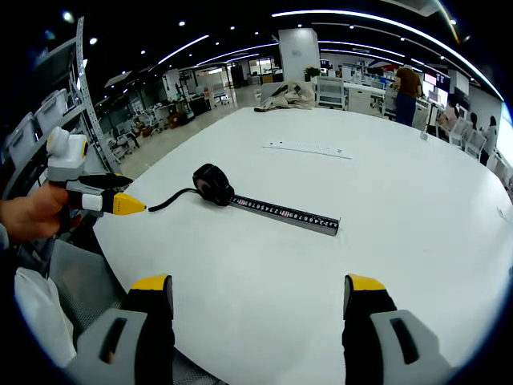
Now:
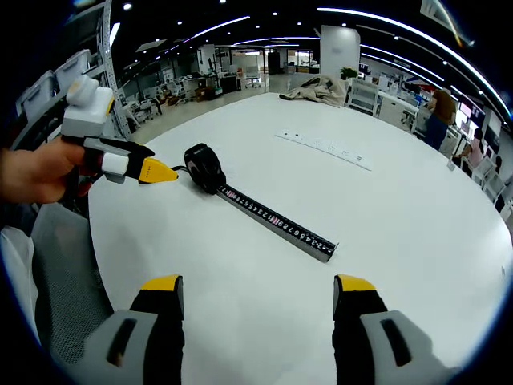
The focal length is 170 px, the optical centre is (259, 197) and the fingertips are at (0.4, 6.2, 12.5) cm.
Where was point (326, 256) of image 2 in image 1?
[333, 230]
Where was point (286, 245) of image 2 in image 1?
[299, 231]
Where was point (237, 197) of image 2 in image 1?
[249, 203]
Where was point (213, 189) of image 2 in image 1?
[225, 201]
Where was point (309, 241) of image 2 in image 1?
[317, 222]
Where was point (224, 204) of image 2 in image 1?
[238, 212]
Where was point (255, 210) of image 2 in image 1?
[267, 210]
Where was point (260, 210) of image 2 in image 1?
[272, 209]
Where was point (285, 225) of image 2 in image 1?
[295, 215]
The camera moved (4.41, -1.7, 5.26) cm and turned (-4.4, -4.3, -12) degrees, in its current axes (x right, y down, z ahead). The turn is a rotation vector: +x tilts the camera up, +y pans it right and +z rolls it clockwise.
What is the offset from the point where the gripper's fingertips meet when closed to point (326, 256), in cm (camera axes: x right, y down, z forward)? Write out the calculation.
Match in image 1: (333, 230)
Lens distortion: small
Corrected for the turn = (333, 230) rotated by (4.4, 4.3, 12) degrees = (340, 234)
Parallax in y = 234 - 256 = -22 px
Pixels from centre = 234 - 197 = 37 px
Depth = (focal length * move down - pixels from centre * move ahead) / parallax = (170 * (-1.7) - 37 * 5.26) / (-22) = (-289 - 194.62) / (-22) = -483.62 / (-22) = 22.0 cm
Right of the camera ≈ 9.5 cm
Down from the camera ≈ 8.3 cm
From the fingertips = (right, down, depth) - fingertips = (9.5, 8.3, 22.0) - (0.4, 6.2, 12.5) = (9.1, 2.1, 9.5) cm
Would closing now pinch that exact spot? no
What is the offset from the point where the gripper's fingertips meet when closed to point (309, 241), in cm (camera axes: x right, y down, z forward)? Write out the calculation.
Match in image 1: (317, 222)
Lens distortion: small
Corrected for the turn = (317, 222) rotated by (4.4, 4.3, 12) degrees = (326, 222)
Parallax in y = 222 - 241 = -19 px
Pixels from centre = 222 - 197 = 25 px
Depth = (focal length * move down - pixels from centre * move ahead) / parallax = (170 * (-1.7) - 25 * 5.26) / (-19) = (-289 - 131.5) / (-19) = -420.5 / (-19) = 22.1 cm
Right of the camera ≈ 6.8 cm
Down from the camera ≈ 5.9 cm
From the fingertips = (right, down, depth) - fingertips = (6.8, 5.9, 22.1) - (0.4, 6.2, 12.5) = (6.4, -0.3, 9.6) cm
Would closing now pinch that exact spot? no
